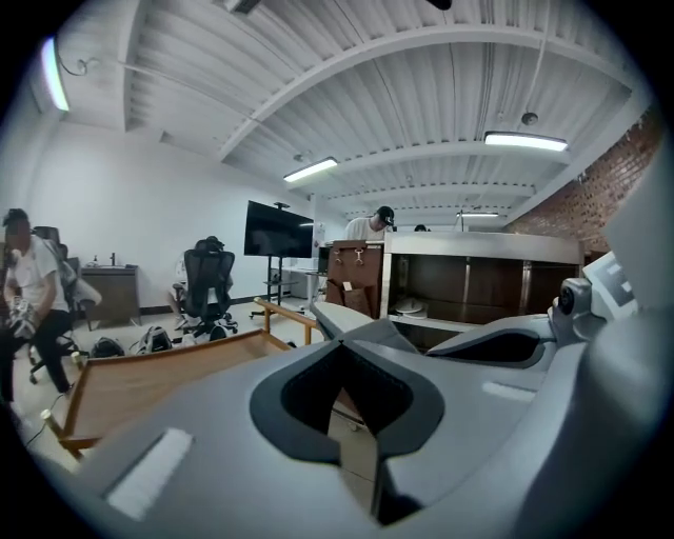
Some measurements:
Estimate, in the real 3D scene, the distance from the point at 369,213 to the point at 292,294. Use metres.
3.587 metres
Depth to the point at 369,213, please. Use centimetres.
518.1 centimetres
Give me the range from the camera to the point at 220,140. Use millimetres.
1899 millimetres
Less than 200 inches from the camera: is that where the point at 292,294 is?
yes
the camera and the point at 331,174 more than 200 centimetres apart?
yes
